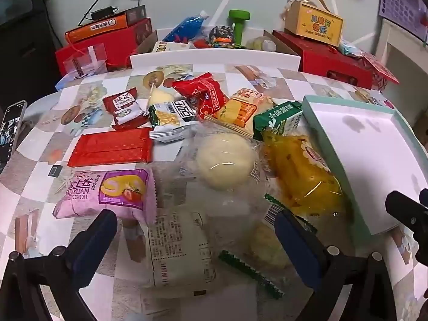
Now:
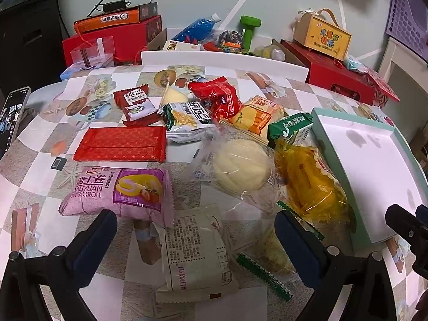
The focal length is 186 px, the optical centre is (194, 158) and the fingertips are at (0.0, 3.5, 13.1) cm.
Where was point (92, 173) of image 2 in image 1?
[81, 177]
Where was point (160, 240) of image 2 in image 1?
[144, 238]
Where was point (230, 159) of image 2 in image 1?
[212, 154]
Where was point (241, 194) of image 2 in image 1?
[227, 188]
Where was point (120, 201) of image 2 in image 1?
[105, 201]
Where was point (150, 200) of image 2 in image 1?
[131, 199]
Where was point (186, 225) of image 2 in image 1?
[169, 222]
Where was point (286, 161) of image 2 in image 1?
[275, 153]
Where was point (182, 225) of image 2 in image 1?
[165, 222]
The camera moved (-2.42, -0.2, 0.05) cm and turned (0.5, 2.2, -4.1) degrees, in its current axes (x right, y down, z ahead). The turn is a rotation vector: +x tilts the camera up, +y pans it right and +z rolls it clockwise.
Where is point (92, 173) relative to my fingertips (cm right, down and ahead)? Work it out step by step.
Same point in image 1: (81, 177)
Lens distortion: too large to triangulate
Estimated depth ≈ 15.5 cm
Right of the camera ≈ -9.6 cm
Down from the camera ≈ 1.4 cm
From the fingertips = (right, down, depth) - fingertips = (-9.6, 1.4, 15.5) - (0.0, 3.5, 13.1) = (-9.6, -2.1, 2.4) cm
If I closed now, would that point be between the fingertips? no
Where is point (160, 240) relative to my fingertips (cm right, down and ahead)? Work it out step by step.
Same point in image 1: (144, 238)
Lens distortion: large, but it has little effect on this depth
Corrected for the turn = (144, 238) rotated by (-0.5, -2.2, 4.1) degrees = (130, 237)
Shift in x = 130 - 160 = -30 px
Pixels from centre = 130 - 194 = -64 px
Depth = (focal length × move right - pixels from centre × move ahead) / shift = (186 × (-2.42) - (-64) × 0.05) / (-30) = (-450.12 - (-3.2)) / (-30) = -446.92 / (-30) = 14.9 cm
Right of the camera ≈ -3.0 cm
Down from the camera ≈ 7.1 cm
From the fingertips = (right, down, depth) - fingertips = (-3.0, 7.1, 14.9) - (0.0, 3.5, 13.1) = (-3.0, 3.6, 1.8) cm
If I closed now, would that point be between the fingertips? no
